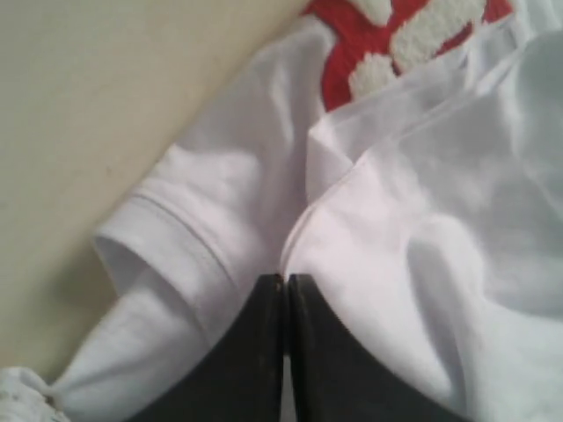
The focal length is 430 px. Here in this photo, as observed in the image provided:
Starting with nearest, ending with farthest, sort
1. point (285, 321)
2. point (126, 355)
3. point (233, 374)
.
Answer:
point (233, 374)
point (285, 321)
point (126, 355)

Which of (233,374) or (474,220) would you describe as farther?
(474,220)

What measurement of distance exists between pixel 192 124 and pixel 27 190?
6.3 centimetres

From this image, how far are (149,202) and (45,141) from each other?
0.051 meters

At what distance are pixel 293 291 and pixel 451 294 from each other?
73 millimetres

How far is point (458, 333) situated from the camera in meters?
0.152

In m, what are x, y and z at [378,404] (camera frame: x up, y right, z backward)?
(-0.028, 0.014, -0.065)

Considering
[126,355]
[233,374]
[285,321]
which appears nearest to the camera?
[233,374]

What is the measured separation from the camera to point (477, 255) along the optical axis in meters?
0.165

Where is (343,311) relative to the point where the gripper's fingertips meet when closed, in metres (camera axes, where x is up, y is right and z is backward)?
(-0.002, 0.018, -0.025)

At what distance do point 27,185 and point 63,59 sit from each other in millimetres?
50

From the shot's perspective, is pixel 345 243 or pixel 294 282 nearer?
pixel 294 282

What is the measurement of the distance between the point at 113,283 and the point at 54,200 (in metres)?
0.039

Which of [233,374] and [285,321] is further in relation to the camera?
[285,321]

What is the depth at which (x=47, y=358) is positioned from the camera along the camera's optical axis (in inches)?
6.14

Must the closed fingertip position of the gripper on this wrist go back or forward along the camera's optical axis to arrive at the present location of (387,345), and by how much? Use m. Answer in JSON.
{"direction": "forward", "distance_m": 0.026}

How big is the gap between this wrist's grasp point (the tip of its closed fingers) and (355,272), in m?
0.041

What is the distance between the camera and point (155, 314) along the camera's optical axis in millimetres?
148

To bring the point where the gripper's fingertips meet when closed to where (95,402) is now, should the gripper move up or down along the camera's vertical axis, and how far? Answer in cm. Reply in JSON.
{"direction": "down", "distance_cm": 2.9}

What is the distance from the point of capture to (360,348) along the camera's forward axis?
84 millimetres

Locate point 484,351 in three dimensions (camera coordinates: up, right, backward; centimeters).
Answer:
(-4.7, 6.7, -15.2)

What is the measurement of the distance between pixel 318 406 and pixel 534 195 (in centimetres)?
13.9

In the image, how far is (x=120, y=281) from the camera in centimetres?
15.5

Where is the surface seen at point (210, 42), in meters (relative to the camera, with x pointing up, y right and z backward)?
(0.067, -0.029, -0.178)

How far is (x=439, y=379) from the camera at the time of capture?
14.9 centimetres

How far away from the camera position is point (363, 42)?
0.156 m

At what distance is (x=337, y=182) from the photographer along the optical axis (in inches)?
6.17
